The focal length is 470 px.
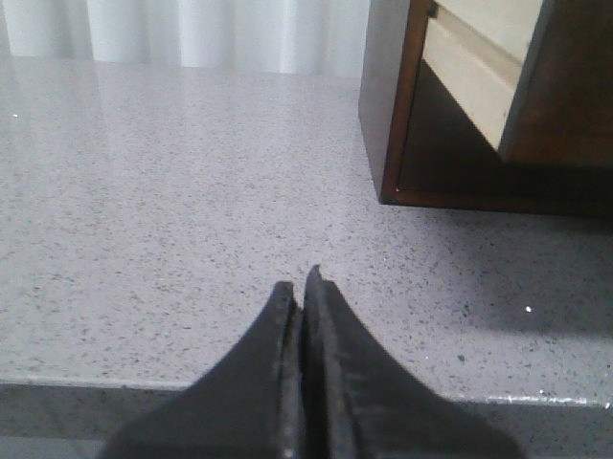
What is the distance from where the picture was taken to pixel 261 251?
301 millimetres

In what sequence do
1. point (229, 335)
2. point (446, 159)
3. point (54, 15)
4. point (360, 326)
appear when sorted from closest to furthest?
point (360, 326) < point (229, 335) < point (446, 159) < point (54, 15)

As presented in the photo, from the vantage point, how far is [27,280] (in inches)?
10.41

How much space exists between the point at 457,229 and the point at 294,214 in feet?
0.389

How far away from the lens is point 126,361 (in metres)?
0.216

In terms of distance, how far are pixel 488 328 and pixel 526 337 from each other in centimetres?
1.8

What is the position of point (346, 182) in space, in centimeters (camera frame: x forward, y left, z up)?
(40.4, -3.3, 2.3)

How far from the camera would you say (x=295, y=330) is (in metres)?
0.109

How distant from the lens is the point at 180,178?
392 mm

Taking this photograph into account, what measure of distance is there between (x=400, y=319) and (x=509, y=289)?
77 millimetres

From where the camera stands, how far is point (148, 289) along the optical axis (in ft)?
0.860

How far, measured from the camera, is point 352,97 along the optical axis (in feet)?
2.148

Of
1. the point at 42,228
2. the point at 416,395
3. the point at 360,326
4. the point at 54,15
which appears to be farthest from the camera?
the point at 54,15

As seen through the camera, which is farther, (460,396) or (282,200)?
(282,200)

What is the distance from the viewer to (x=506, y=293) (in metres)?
0.277

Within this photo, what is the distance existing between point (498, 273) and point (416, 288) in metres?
0.059

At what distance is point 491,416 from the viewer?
0.209m

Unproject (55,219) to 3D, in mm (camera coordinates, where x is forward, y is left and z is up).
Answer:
(324, 173, -8)

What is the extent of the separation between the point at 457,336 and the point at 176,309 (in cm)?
14.6

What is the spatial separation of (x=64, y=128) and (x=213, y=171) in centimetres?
18.7

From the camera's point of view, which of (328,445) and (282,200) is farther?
(282,200)

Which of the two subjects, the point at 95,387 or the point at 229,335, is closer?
the point at 95,387

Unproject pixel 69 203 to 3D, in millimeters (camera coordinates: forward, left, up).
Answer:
(345, 174, 4)
